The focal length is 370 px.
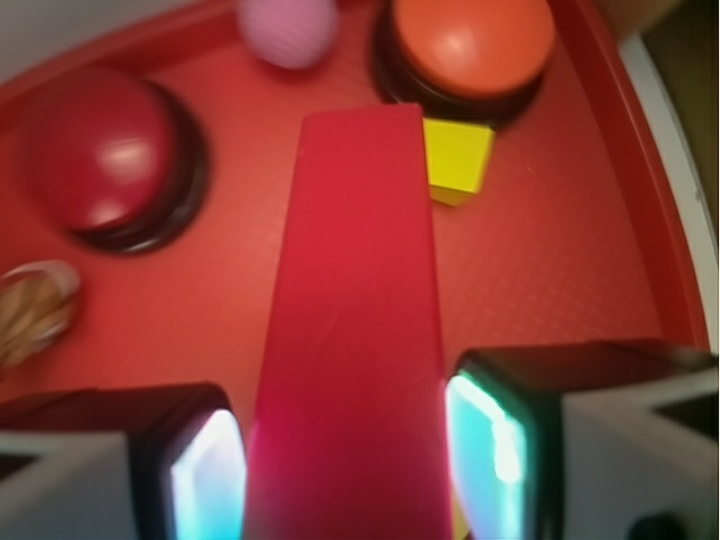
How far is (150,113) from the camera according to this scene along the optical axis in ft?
0.536

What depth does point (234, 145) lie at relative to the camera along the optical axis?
7.28 inches

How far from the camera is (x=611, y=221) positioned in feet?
0.601

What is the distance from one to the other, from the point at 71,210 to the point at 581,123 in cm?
25.1

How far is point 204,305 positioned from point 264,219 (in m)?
0.052

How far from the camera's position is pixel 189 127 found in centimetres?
18.1

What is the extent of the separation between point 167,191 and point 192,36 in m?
0.081

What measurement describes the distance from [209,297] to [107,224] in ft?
0.187

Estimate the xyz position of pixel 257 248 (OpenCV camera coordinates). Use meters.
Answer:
(-0.042, -0.014, 0.185)

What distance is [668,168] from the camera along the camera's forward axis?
0.189 meters

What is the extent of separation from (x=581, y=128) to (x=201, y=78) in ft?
0.646

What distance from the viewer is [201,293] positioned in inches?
7.27

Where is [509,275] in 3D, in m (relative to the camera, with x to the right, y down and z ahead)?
(0.083, 0.000, 0.182)

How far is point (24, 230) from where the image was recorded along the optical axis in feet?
0.609

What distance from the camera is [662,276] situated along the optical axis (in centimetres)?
17.7

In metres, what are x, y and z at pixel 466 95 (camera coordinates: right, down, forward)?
(0.054, -0.078, 0.156)

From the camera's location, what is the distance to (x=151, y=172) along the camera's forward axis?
16.4 cm

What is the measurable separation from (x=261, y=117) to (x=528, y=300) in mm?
162
